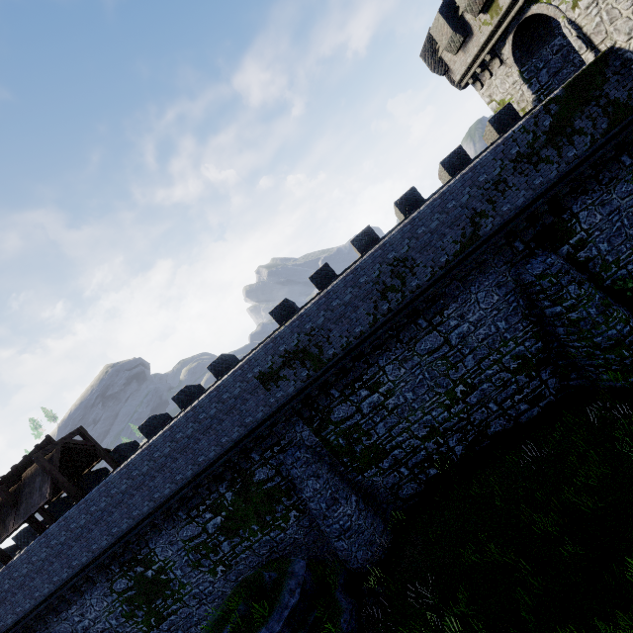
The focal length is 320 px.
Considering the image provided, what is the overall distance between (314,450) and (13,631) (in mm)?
19306

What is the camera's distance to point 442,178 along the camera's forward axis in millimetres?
17141

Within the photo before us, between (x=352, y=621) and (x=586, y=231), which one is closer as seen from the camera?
(x=352, y=621)

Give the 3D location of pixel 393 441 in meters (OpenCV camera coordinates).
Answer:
(3.55, 5.79, 14.66)

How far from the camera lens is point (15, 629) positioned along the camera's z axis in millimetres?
16859

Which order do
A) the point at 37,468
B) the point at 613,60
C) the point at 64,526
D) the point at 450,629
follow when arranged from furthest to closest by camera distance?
1. the point at 37,468
2. the point at 64,526
3. the point at 613,60
4. the point at 450,629

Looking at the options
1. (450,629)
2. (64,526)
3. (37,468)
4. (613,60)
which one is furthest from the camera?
(37,468)

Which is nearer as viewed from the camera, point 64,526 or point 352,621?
point 352,621

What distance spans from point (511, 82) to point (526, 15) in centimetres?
318

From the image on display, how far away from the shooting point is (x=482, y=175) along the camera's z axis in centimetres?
1233

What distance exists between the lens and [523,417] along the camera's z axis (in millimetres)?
14172

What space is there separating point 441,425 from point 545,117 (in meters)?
13.1

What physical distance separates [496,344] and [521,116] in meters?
12.7

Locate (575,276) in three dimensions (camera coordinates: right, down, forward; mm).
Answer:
(10023, -1552, 12266)

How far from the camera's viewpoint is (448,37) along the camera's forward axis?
1584 cm

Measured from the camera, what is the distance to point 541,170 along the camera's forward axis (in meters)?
12.2

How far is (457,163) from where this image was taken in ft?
53.3

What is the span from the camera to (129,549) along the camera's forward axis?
1612cm

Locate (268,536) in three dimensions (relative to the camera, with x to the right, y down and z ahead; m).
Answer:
(-2.38, 10.94, 15.73)

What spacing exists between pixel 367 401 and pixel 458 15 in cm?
1875

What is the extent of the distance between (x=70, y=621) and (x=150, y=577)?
5600 mm

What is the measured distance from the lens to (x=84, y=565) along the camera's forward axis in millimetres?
15875
